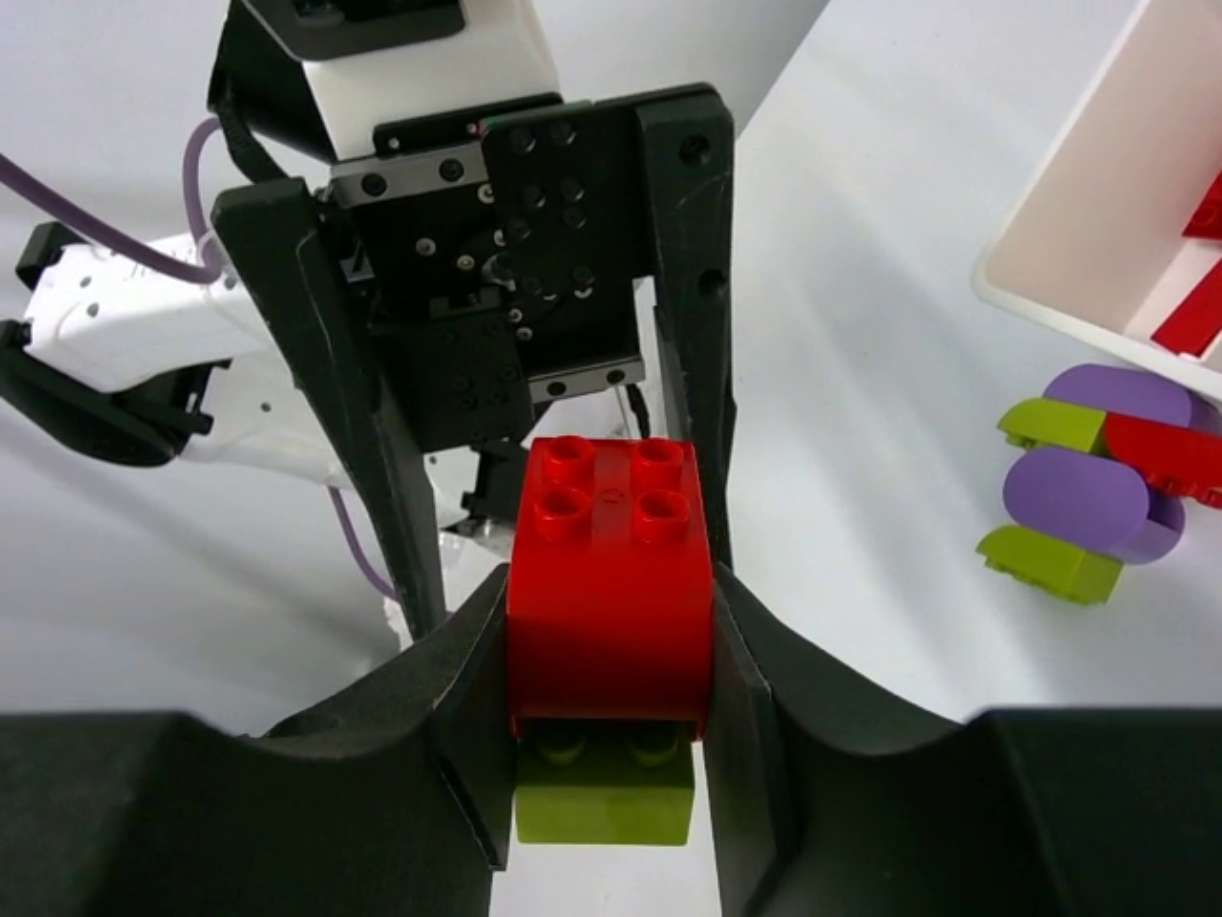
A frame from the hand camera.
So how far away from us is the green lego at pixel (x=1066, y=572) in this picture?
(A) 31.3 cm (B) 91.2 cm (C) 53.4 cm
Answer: (A)
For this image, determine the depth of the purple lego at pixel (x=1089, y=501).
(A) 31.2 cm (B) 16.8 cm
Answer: (A)
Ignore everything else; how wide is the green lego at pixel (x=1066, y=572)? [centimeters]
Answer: 2.2 cm
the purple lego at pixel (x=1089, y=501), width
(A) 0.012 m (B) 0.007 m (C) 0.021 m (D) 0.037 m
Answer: (D)
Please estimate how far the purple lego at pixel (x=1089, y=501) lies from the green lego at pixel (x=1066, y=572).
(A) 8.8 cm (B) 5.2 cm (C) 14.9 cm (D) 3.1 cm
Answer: (D)
